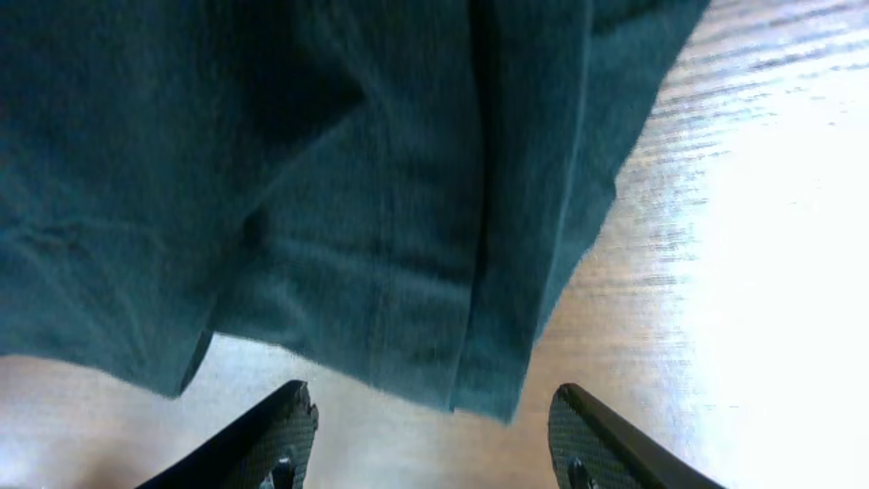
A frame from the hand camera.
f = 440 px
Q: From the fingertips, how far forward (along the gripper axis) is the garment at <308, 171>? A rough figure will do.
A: 20 mm
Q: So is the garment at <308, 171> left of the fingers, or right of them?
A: Left
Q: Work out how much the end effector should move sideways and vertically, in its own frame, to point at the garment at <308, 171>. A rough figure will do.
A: 26 mm to the left / 46 mm up
